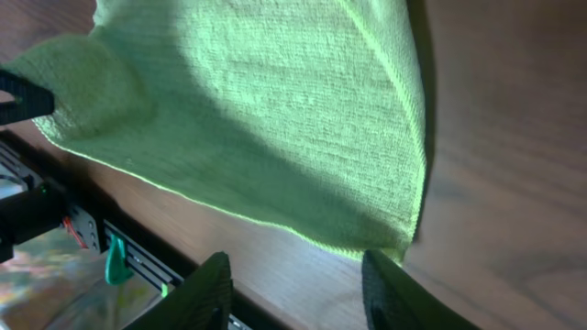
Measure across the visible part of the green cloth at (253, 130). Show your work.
Actual size ≈ 23.7 cm
Endpoints: (41, 130), (423, 130)
Size in pixels = 423 − 41 = 382 px
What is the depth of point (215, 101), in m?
0.23
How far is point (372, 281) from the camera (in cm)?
7.9
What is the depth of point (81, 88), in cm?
20.2
